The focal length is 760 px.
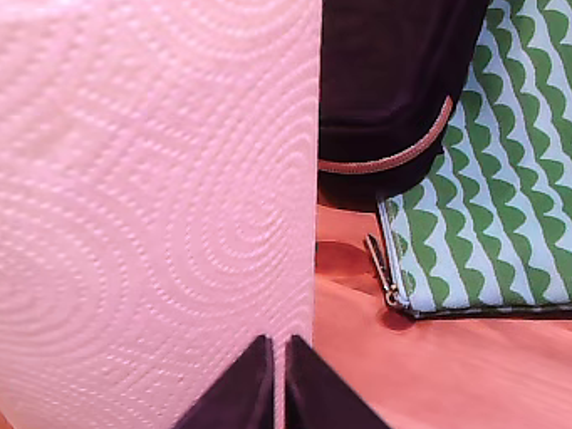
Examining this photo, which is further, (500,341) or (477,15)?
(477,15)

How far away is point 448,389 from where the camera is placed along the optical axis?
0.932 ft

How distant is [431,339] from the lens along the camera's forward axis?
0.296m

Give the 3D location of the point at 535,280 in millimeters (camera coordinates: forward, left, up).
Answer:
(293, -95, -25)

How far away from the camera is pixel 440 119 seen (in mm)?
322

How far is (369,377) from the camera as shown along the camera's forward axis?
0.289 meters

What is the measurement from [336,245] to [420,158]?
0.051 m

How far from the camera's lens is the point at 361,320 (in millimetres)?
303

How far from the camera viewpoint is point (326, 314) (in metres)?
0.306

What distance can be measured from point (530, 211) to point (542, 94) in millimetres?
59

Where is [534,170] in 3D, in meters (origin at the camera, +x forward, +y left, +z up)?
(0.313, -0.101, 0.018)

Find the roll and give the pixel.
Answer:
[36,128]

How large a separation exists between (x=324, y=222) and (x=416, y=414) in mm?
93

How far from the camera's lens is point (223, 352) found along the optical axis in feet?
0.693

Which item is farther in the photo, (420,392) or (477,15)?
(477,15)

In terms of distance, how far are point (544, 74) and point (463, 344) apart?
0.126m

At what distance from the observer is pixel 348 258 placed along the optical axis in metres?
0.320
